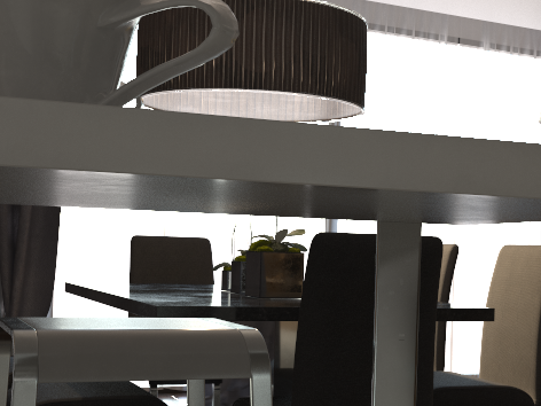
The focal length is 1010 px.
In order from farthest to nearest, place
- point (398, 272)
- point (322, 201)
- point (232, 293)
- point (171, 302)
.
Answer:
1. point (232, 293)
2. point (171, 302)
3. point (398, 272)
4. point (322, 201)

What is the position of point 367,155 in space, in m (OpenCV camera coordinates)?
(0.07, -0.03, 0.69)

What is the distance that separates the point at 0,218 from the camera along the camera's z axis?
18.8ft

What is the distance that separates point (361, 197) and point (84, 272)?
17.8 ft

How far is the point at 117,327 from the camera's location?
4.67 ft

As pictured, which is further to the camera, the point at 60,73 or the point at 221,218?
the point at 221,218

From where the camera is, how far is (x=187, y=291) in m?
3.56

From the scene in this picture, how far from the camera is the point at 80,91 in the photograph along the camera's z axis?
76cm

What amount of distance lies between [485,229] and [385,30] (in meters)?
1.62

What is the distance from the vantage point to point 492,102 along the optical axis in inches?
291

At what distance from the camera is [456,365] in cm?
720

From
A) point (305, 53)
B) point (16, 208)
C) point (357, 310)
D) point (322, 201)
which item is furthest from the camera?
point (16, 208)

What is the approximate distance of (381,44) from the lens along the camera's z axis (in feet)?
22.8

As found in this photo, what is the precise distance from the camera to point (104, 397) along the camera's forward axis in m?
2.85

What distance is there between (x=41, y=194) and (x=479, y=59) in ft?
22.1

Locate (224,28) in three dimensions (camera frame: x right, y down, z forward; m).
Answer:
(-0.03, -0.12, 0.72)

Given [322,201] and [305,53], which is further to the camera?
[305,53]

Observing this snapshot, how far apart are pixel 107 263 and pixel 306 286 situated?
3.81 meters

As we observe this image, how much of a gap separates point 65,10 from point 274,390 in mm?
2512

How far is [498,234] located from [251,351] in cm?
618

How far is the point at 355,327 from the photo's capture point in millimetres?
2543

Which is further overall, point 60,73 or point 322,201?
point 322,201

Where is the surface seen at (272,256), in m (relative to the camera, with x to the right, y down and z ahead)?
(0.01, 0.17, 3.23)
